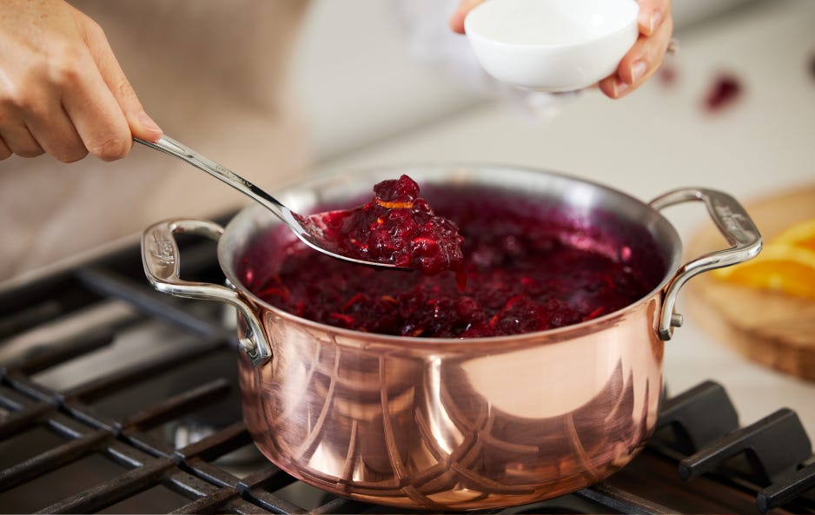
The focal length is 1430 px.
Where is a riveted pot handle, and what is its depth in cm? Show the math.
Position in the image: (716, 259)
Edges: (662, 339), (730, 196)
Apparent size = √((730 − 662)² + (339 − 196)²) = 158 px
Real size ≈ 7.4 cm
Distance = focal length × real size ÷ apparent size = 1430 × 7.4 ÷ 158 = 67.0 cm
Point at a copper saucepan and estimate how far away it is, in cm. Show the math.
Position in the image: (451, 383)
Edges: (242, 374), (759, 248)
Apparent size = √((759 − 242)² + (374 − 248)²) = 532 px
Real size ≈ 23.1 cm
Distance = focal length × real size ÷ apparent size = 1430 × 23.1 ÷ 532 = 62.1 cm
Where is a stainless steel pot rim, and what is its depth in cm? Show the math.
Position in the image: (451, 343)
Edges: (218, 253), (673, 274)
Apparent size = √((673 − 218)² + (274 − 253)²) = 455 px
Real size ≈ 19.2 cm
Distance = focal length × real size ÷ apparent size = 1430 × 19.2 ÷ 455 = 60.3 cm
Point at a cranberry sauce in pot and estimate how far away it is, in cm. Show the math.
Position in the image: (497, 268)
Edges: (247, 286), (660, 258)
Apparent size = √((660 − 247)² + (286 − 258)²) = 414 px
Real size ≈ 21.8 cm
Distance = focal length × real size ÷ apparent size = 1430 × 21.8 ÷ 414 = 75.3 cm
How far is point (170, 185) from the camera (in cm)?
100.1
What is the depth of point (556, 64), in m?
0.696
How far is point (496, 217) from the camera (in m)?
0.793
